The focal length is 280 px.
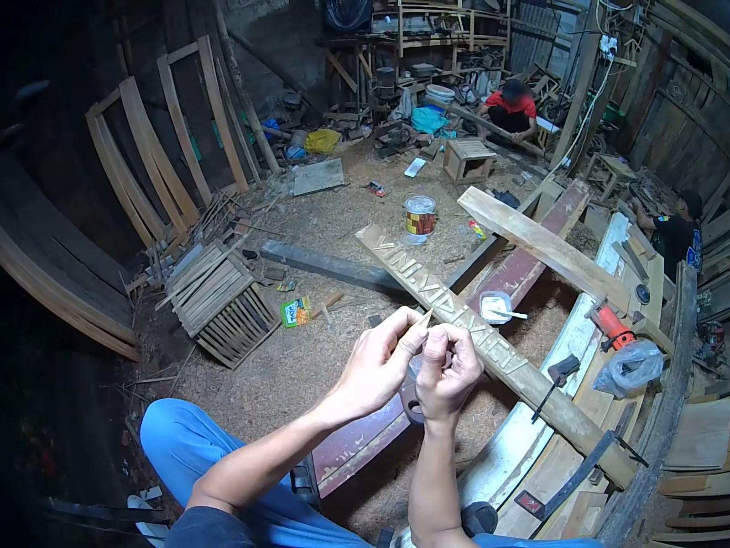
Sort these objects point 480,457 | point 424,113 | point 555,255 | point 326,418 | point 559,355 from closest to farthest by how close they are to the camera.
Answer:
point 326,418 < point 480,457 < point 559,355 < point 555,255 < point 424,113

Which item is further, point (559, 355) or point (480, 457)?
point (559, 355)

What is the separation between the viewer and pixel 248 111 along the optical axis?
69.41 inches

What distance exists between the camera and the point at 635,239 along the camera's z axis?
83.3 cm

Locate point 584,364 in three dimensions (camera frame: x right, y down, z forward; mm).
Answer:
(644, 271, 617)

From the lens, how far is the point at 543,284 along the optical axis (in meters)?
1.355

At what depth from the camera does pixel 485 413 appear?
0.934 metres

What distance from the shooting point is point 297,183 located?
2.107 metres

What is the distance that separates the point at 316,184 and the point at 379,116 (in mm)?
760

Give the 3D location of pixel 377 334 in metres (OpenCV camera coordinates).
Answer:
(0.011, 0.060, 0.275)

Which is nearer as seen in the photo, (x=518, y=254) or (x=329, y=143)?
(x=518, y=254)

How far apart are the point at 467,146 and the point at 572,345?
163.5 cm

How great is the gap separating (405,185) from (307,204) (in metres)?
0.738

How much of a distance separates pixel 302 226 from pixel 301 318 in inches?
27.72

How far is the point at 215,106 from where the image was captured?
5.503 ft

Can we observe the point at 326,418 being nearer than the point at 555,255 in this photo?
Yes

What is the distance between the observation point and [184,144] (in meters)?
1.875

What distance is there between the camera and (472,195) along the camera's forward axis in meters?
0.964

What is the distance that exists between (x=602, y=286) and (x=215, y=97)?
8.480 feet

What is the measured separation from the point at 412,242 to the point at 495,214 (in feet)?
2.502

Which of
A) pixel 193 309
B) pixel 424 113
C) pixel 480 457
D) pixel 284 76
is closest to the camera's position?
pixel 480 457

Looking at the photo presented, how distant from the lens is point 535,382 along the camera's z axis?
0.585 metres

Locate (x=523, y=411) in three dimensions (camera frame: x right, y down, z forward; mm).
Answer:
(399, 358, 578)
